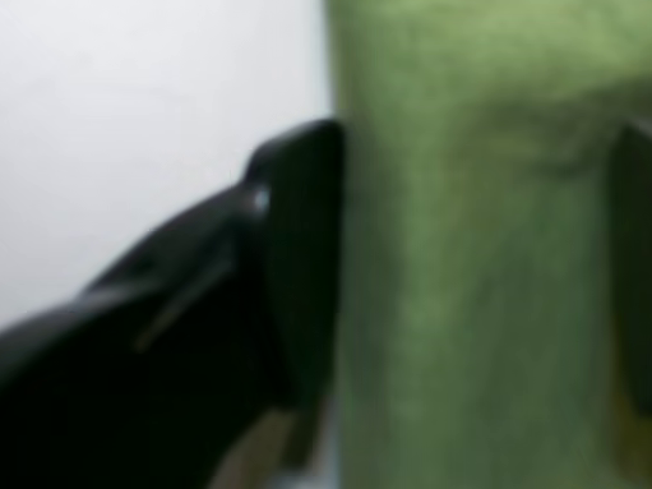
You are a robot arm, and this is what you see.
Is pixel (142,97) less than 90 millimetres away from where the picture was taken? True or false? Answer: false
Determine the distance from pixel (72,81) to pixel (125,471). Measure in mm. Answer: roughly 78 millimetres
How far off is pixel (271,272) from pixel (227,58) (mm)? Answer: roughly 61 millimetres
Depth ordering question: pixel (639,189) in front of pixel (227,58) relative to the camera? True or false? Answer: true
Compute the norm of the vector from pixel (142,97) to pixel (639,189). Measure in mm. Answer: roughly 88 millimetres
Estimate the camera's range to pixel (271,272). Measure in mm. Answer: roughly 89 millimetres
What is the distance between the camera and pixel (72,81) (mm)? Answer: roughly 131 millimetres
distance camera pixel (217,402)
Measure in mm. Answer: roughly 91 millimetres
